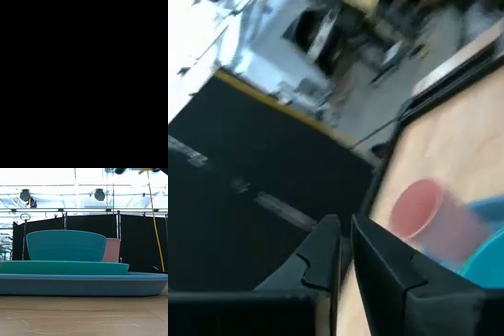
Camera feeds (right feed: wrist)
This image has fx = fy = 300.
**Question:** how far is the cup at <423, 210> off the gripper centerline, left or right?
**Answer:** Approximately 12 centimetres right.

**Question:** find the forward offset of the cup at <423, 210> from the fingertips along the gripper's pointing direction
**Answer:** The cup at <423, 210>: 21 centimetres.

